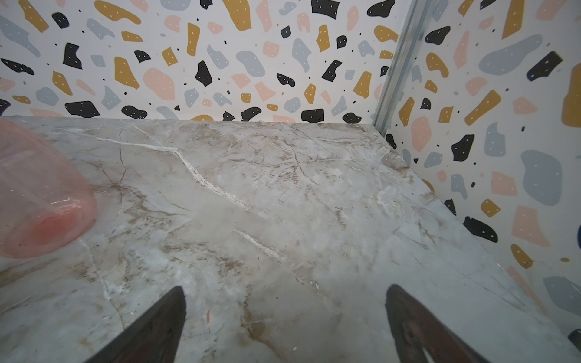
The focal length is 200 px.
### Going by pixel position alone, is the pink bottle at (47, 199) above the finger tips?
Yes.

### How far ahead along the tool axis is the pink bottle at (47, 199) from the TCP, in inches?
Around 3.6in forward.

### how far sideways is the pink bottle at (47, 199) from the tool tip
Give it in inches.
Something like 8.5in left.

